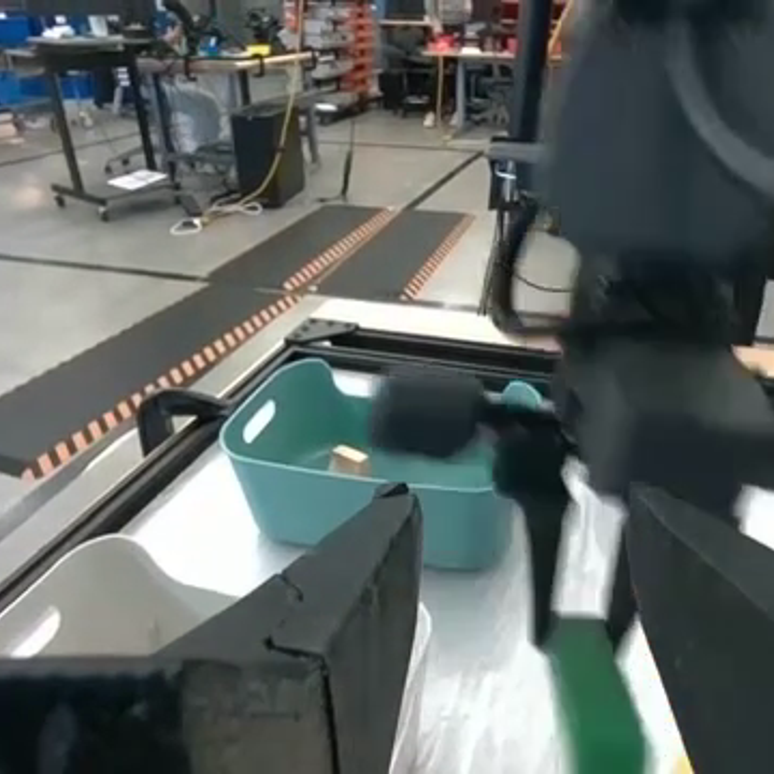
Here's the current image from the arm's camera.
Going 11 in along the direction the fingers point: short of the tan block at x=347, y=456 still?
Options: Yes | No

Yes

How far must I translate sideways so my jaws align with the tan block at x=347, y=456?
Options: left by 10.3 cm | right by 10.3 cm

left by 10.3 cm

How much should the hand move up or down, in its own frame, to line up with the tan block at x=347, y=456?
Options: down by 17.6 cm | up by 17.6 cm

down by 17.6 cm

